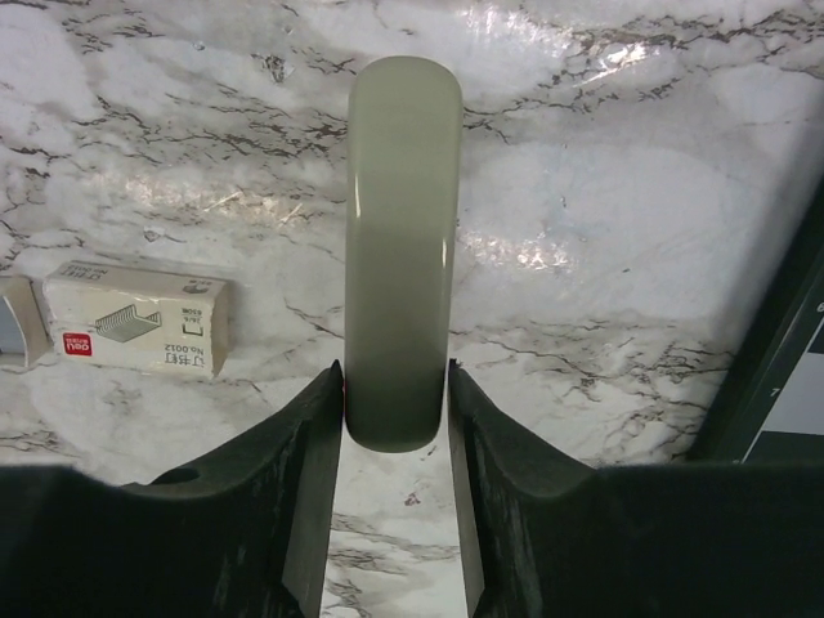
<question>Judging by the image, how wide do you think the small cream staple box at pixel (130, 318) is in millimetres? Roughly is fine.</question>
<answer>34 mm.</answer>
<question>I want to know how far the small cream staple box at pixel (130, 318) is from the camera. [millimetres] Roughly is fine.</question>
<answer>165 mm.</answer>
